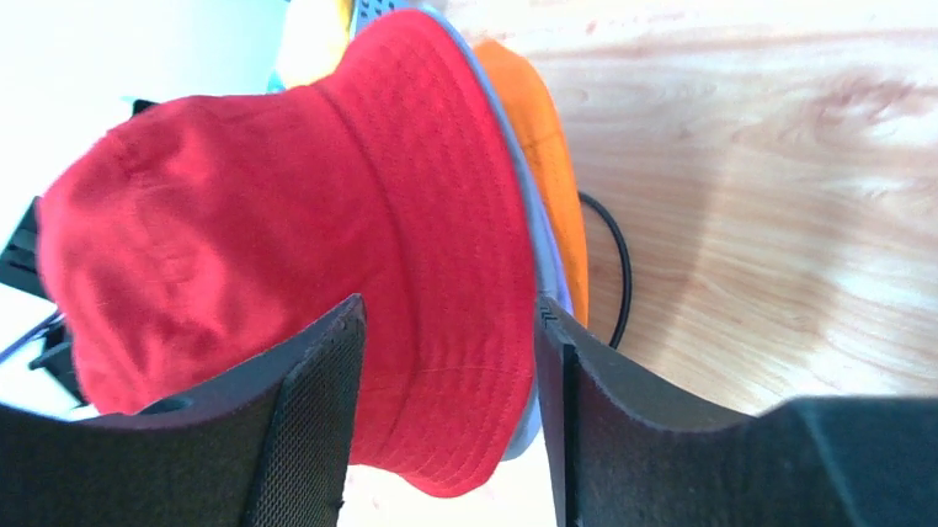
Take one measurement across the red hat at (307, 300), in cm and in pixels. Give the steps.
True size ≈ 16.6 cm
Edges: (83, 389), (524, 214)
Size in pixels = √((524 - 83)² + (389 - 214)²) = 474 px
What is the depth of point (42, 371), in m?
0.423
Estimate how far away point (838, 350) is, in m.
0.224
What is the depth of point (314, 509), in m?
0.098
